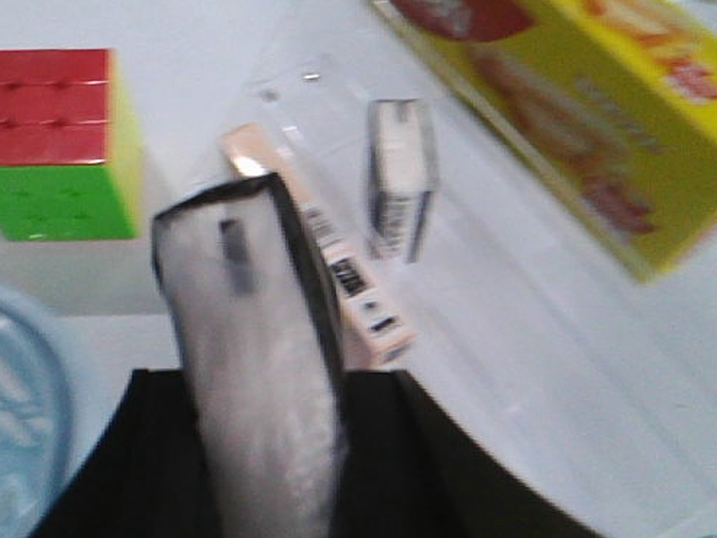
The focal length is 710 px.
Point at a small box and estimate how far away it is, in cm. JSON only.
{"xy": [48, 141], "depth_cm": 40.4}
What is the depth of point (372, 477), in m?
0.089
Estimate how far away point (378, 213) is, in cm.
34.8
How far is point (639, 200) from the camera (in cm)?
27.8
